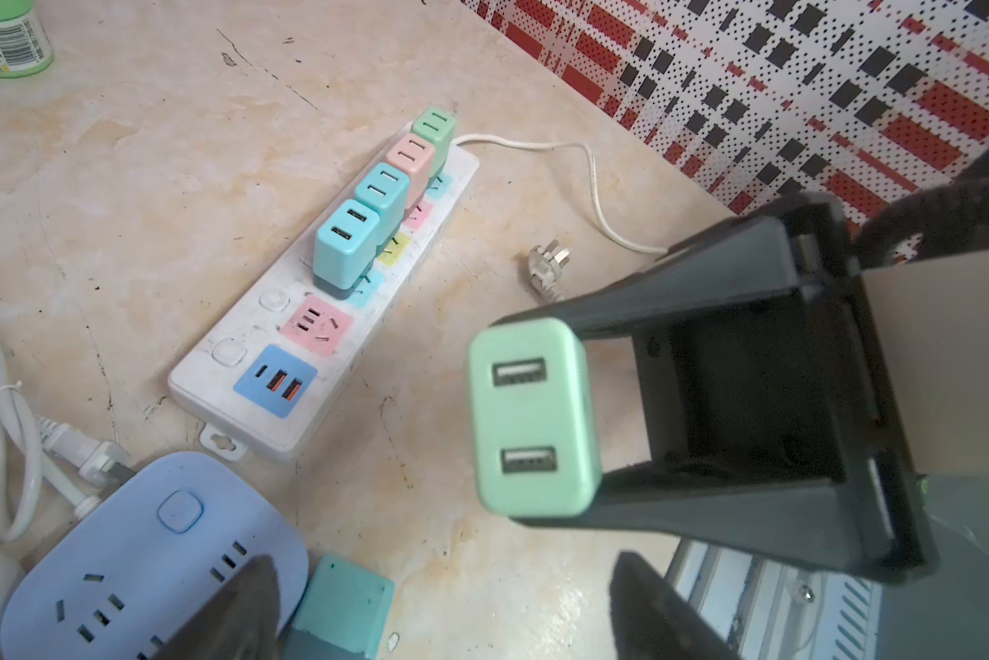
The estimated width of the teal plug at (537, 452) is 26 millimeters.
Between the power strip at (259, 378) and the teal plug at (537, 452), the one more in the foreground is the teal plug.
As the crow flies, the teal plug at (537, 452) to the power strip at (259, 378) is 200 millimeters.
